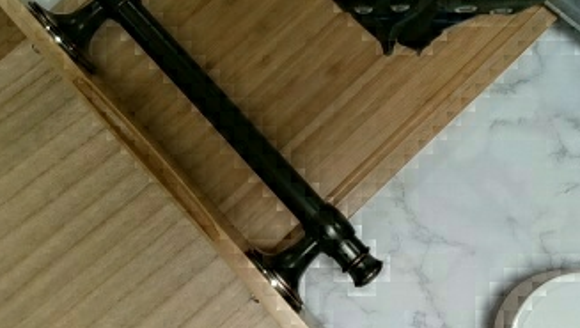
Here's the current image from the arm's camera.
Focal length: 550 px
Tell me the distance between the camera and pixel column 364, row 130.

Approx. 43.8cm

does pixel column 57, row 263 sit further than 90cm away from the lens
Write 1 for yes and 0 for no.

0

In this picture, how far from the camera is pixel column 355, row 167?

Approx. 43.5cm

What distance separates pixel column 117, row 55 from the camera?

Approx. 45.4cm

Is the distance from the camera to pixel column 531, row 305 greater than the distance to pixel column 172, row 156? Write 1 for yes and 0 for no.

0

